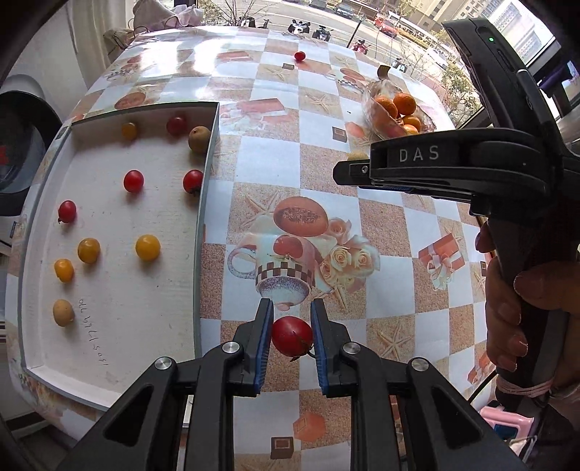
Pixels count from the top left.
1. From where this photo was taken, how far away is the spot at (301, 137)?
9.5 inches
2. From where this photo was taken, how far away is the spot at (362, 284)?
8.1 inches
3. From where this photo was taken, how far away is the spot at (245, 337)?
3.4 inches
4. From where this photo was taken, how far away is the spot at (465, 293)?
9.5 inches
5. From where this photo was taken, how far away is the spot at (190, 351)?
6.0 inches
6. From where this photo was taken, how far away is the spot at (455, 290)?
9.4 inches
